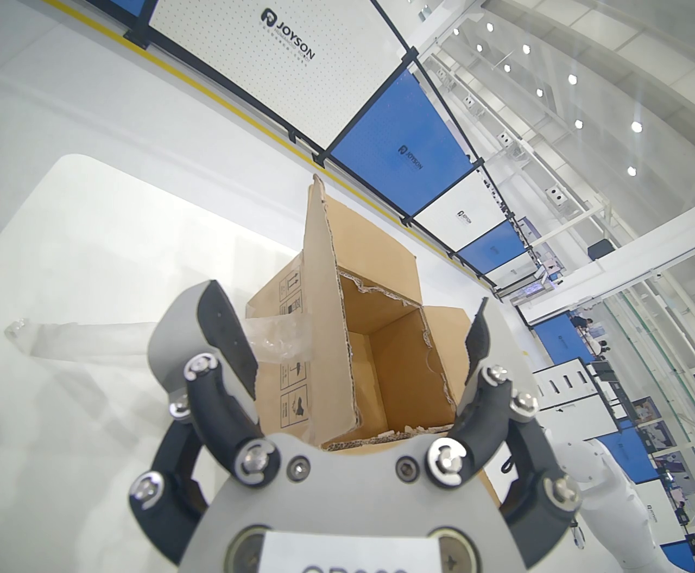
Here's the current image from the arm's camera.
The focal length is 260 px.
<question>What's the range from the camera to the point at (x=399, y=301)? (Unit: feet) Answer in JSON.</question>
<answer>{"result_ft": 1.6}</answer>
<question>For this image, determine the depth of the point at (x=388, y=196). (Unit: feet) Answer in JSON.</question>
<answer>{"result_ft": 9.8}</answer>
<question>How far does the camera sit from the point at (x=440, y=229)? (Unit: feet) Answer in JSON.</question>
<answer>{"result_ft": 11.9}</answer>
